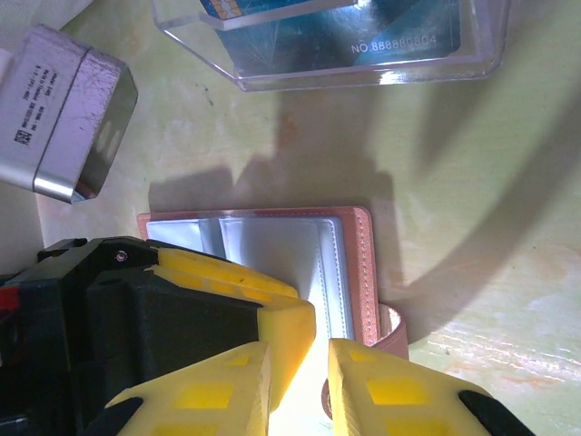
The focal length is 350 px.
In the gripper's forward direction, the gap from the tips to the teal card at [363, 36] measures 2 inches.
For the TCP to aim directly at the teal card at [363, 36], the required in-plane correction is 1 inch right and 3 inches up.
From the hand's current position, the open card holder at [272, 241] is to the left.
